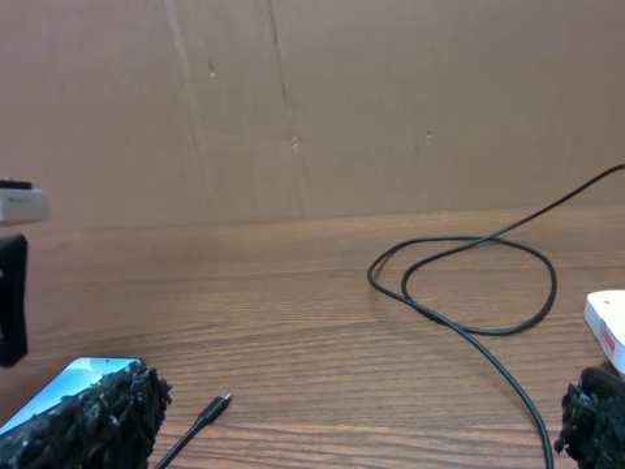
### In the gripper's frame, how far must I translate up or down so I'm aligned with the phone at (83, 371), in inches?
7.7 inches down

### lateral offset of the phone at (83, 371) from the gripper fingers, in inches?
10.1 inches to the left

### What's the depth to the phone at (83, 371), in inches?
14.7 inches

